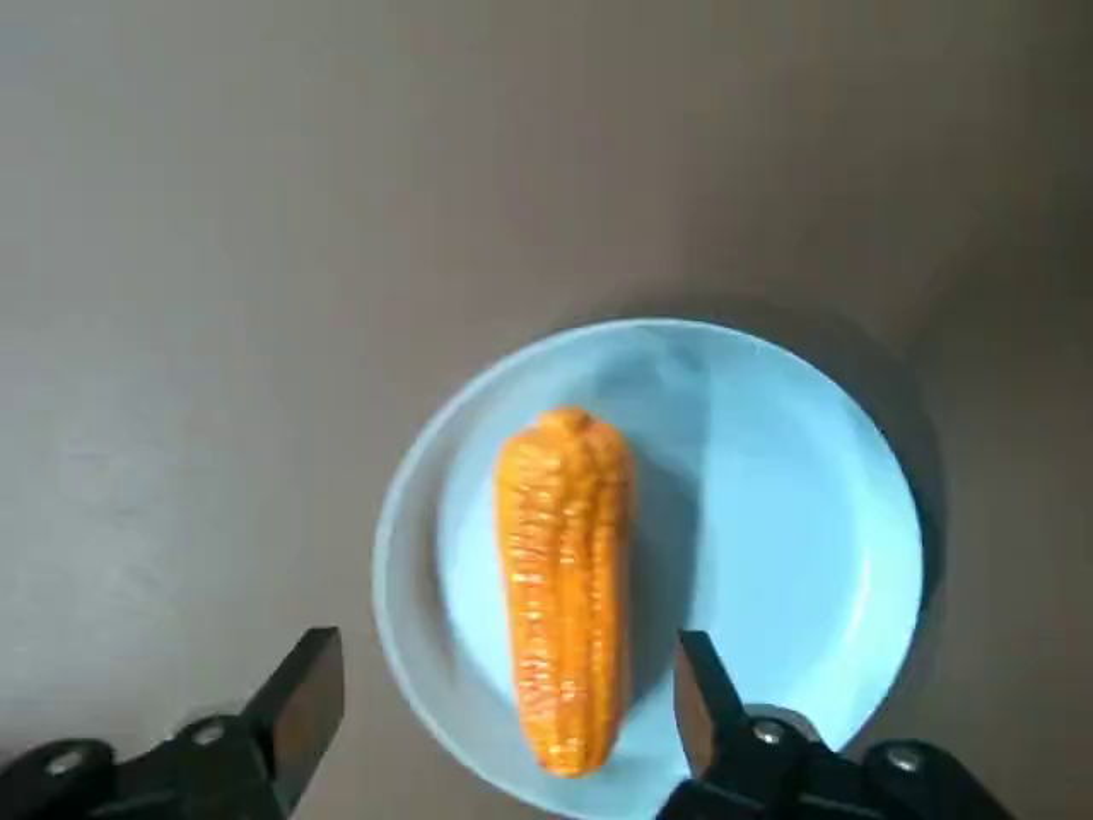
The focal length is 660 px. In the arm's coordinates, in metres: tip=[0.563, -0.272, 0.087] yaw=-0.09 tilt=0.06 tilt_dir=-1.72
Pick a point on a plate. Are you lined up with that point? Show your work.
Plate: pixel (776, 545)
Going straight down, the gripper lands at: (522, 563)
Offset right in the image ≈ 0.089 m
Offset up in the image ≈ -0.008 m, ignoring height (the point only appears above the landing spot because of the viewpoint)
Image right, in the arm's axes = (cos(yaw), sin(yaw)) = (cos(-0.09), sin(-0.09)) = (0.996, -0.090)
Image up, in the arm's axes = (-sin(yaw), cos(yaw)) = (0.090, 0.996)
Move = offset right × image right + offset up × image up = 0.089 × (0.996, -0.090) + (-0.008) × (0.090, 0.996) = (0.088, -0.016) m
New position = tip + move = (0.563, -0.272) + (0.088, -0.016) = (0.651, -0.288) m
Length of the move = √(0.088² + (-0.016)²) = 0.089 m
Lined up (within 0.02 m)? 0.089 ≥ 0.02, so no
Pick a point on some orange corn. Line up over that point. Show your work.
Orange corn: pixel (567, 468)
Going straight down, the gripper lands at: (522, 563)
Offset right in the image ≈ 0.013 m
Offset up in the image ≈ 0.030 m
Image right, in the arm's axes = (cos(yaw), sin(yaw)) = (cos(-0.09), sin(-0.09)) = (0.996, -0.090)
Image up, in the arm's axes = (-sin(yaw), cos(yaw)) = (0.090, 0.996)
Move = offset right × image right + offset up × image up = 0.013 × (0.996, -0.090) + 0.030 × (0.090, 0.996) = (0.016, 0.029) m
New position = tip + move = (0.563, -0.272) + (0.016, 0.029) = (0.579, -0.243) m
Length of the move = √(0.016² + 0.029²) = 0.033 m
Lined up to begin with (within 0.02 m)? 0.033 ≥ 0.02, so no
